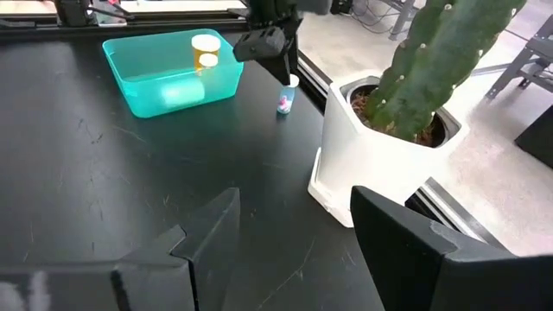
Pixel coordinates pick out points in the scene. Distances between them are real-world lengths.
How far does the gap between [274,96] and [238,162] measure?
17.5cm

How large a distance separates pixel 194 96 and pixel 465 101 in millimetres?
2648

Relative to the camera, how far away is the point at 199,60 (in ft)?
1.453

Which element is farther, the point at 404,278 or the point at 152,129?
the point at 152,129

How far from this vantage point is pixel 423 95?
24.8 centimetres

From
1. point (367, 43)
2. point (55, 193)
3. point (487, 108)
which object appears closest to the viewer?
point (55, 193)

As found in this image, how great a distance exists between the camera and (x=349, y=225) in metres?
0.332

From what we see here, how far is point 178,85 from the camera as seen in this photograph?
0.400 meters

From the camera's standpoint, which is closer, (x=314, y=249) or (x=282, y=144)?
(x=314, y=249)

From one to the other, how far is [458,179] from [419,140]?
5.670 ft

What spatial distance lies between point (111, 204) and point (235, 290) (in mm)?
167

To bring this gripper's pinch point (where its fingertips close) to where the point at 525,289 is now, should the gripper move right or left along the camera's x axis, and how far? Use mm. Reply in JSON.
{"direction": "right", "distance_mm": 27}

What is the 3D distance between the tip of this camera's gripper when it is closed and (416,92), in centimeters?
19.5

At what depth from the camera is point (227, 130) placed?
1.396ft

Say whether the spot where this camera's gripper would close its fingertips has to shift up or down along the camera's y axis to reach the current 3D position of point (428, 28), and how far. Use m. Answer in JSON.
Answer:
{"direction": "up", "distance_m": 0.120}

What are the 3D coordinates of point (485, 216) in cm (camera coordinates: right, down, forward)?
(113.4, 34.0, 151.0)

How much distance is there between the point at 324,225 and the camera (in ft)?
1.104

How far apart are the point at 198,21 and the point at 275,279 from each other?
582 millimetres

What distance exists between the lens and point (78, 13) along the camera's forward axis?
512 millimetres

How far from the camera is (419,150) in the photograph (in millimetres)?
242

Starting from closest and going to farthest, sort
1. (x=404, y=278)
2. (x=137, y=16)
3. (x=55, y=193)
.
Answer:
(x=404, y=278), (x=55, y=193), (x=137, y=16)

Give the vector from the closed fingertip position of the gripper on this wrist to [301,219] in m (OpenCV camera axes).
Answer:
(0.021, 0.061, 0.228)

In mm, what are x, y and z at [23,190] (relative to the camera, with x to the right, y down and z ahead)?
(-274, 41, 305)

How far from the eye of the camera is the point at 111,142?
371mm

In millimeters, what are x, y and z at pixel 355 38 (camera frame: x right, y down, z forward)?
(799, -1142, 2796)

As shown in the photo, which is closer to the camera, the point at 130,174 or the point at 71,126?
the point at 130,174

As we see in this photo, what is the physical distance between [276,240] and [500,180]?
79.32 inches
